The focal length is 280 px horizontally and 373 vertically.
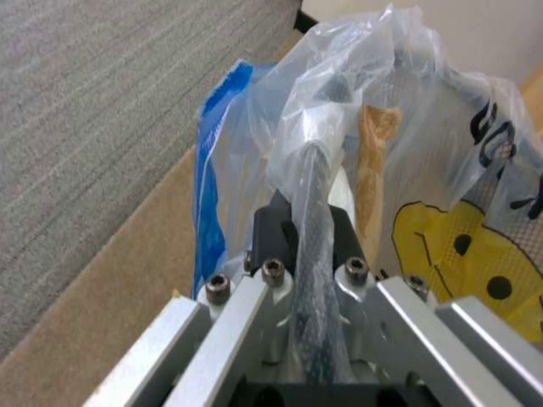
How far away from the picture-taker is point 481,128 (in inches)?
6.91

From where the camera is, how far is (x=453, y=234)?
0.698 feet

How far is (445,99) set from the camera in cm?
16.5

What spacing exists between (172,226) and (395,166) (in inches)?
18.37

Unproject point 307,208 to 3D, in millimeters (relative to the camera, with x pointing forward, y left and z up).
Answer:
(103, -15, -1)

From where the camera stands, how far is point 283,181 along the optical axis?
123 millimetres

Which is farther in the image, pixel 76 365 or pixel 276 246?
pixel 76 365

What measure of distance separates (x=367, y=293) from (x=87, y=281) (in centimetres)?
52.6

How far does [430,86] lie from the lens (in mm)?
157

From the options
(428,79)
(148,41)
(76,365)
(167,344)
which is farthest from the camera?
(148,41)

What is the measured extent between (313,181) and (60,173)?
0.625 meters

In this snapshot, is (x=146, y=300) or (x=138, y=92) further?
(x=138, y=92)

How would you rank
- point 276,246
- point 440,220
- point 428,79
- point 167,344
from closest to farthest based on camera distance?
point 167,344 < point 276,246 < point 428,79 < point 440,220

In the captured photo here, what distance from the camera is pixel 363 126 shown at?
0.149 m

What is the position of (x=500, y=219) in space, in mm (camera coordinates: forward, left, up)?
(192, -165, -9)

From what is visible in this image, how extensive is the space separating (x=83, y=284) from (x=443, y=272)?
531mm

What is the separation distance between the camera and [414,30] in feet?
0.474

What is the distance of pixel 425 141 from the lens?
0.179 meters

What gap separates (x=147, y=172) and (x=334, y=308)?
23.06 inches

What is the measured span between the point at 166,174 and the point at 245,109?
50.3cm

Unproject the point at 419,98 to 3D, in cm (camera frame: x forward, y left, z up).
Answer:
(15.9, -8.8, 4.6)

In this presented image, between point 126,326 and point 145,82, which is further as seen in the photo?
point 145,82

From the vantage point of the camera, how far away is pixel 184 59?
0.775 metres
